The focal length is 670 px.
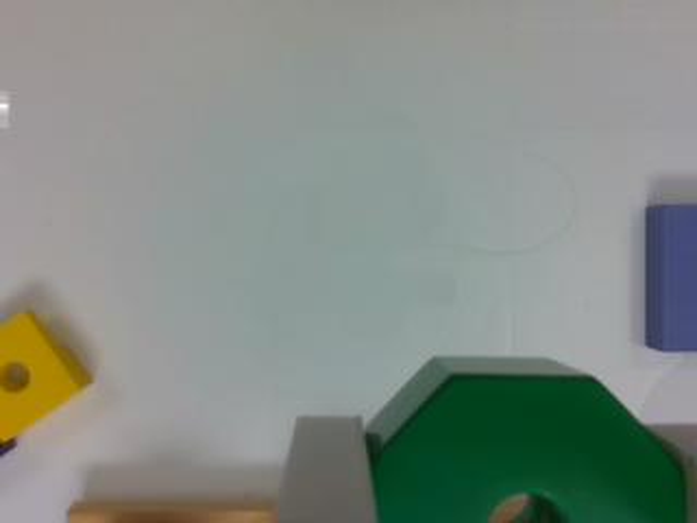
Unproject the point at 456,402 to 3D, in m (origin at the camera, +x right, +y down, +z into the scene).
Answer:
(0.017, 0.023, 0.106)

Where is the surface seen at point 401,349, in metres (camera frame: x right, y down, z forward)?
(0.029, 0.050, 0.369)

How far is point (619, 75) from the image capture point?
368 millimetres

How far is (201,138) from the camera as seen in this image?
36.3cm

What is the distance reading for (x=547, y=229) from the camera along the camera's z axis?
369mm

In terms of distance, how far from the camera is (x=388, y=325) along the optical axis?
14.50 inches

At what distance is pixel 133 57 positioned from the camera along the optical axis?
1.187ft

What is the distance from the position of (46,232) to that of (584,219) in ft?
0.96

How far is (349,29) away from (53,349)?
0.759 ft

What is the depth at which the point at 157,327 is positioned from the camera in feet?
1.20

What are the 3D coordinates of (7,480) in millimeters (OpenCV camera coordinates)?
(-186, 120, 366)

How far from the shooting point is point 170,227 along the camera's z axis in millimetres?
364

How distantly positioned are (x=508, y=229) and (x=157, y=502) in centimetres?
24.2

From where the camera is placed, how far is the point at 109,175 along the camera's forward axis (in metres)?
0.36

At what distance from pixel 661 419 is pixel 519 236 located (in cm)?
12.8

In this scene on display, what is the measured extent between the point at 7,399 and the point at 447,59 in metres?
0.29

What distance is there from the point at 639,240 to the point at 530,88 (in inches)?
4.06

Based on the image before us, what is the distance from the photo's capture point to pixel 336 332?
368 mm
